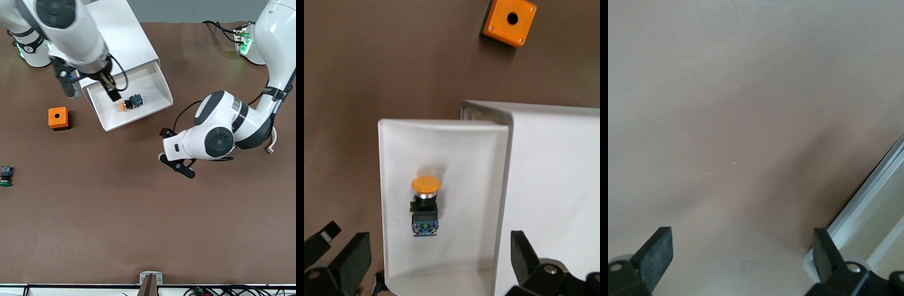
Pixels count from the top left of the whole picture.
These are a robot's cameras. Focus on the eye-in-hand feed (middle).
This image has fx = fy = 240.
Input: Which is farther away in this picture, the surface at [349, 78] or the yellow button located at [425, 205]?
Output: the surface at [349, 78]
Input: Depth to the drawer located at [396, 185], please. Give it in cm.
Output: 33.0 cm
Input: Give me the range from the camera to the surface at [471, 168]. Give it in cm.
Output: 34.1 cm
Input: What's the range from the camera to the surface at [466, 16] in cm?
Output: 48.1 cm
Input: Camera distance of the surface at [344, 64] in cm?
Output: 47.2 cm
Input: Taking depth into account, what's the distance between the drawer located at [396, 185] and the yellow button located at [425, 205] in cm?
Output: 5.0 cm
Input: Is the surface at [487, 170] or the surface at [576, 185] the nearer one?
Output: the surface at [576, 185]
Input: Along the viewing direction, how far away is the surface at [584, 141] in cm?
Output: 27.2 cm
